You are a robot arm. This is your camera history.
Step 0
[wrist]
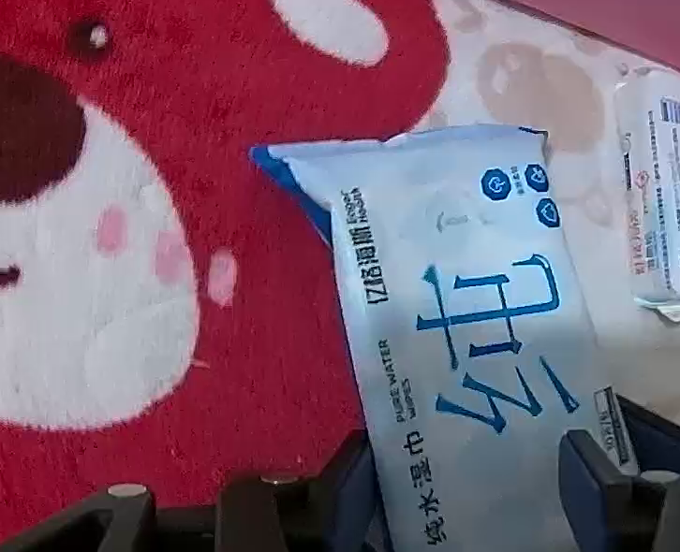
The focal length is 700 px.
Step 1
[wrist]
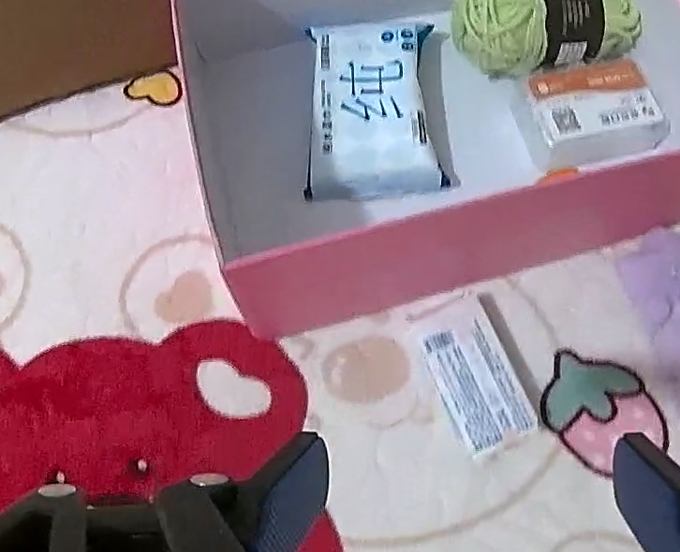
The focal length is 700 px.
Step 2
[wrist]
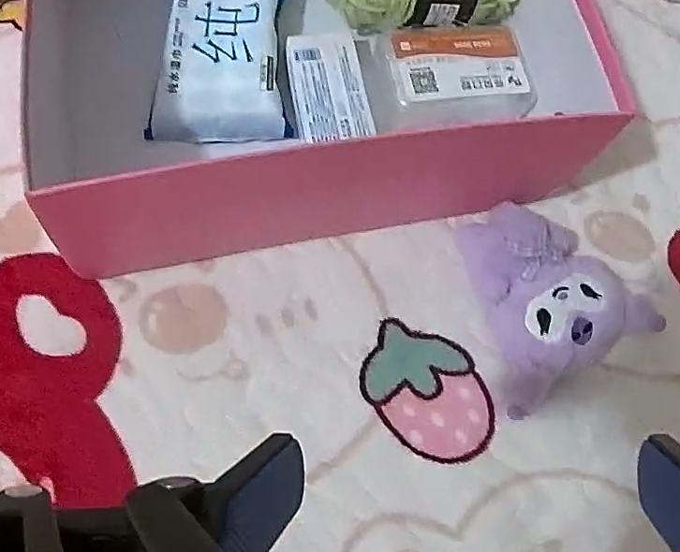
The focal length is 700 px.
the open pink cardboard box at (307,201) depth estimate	33.5 centimeters
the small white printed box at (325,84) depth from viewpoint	39.2 centimeters
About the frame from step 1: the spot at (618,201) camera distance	33.7 centimeters
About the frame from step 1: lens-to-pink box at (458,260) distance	35.1 centimeters
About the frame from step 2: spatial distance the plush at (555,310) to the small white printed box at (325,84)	18.0 centimeters
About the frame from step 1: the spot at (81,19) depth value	39.0 centimeters
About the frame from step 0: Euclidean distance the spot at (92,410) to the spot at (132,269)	3.3 centimeters
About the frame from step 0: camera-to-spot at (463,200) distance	15.6 centimeters
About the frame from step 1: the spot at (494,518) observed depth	34.5 centimeters
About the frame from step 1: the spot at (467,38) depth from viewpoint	41.1 centimeters
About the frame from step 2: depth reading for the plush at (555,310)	35.2 centimeters
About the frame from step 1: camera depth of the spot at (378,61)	42.0 centimeters
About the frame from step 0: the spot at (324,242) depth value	17.3 centimeters
